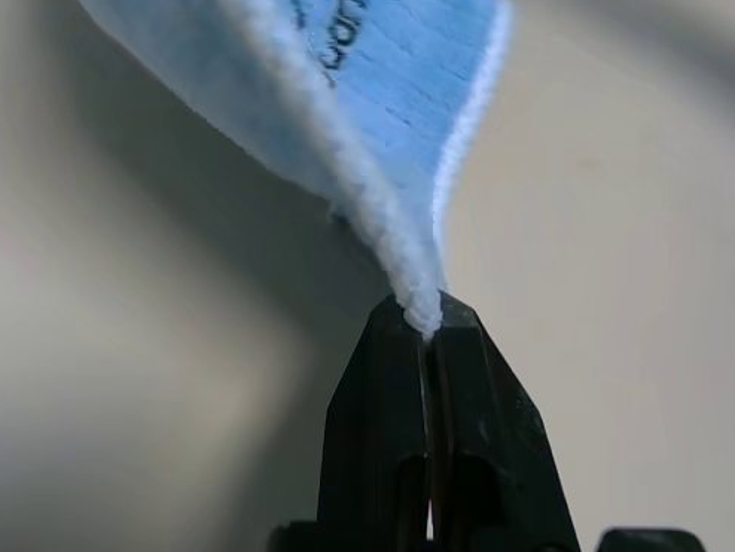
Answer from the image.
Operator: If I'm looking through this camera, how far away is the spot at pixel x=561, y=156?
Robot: roughly 22.6 cm
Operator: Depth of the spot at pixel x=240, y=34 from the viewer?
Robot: roughly 11.0 cm
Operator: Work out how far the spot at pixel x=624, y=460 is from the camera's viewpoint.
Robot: roughly 15.2 cm
